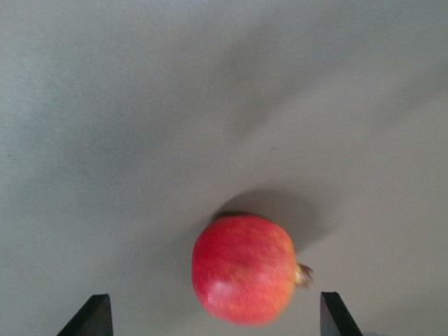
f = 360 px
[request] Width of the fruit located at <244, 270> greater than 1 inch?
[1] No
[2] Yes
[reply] 2
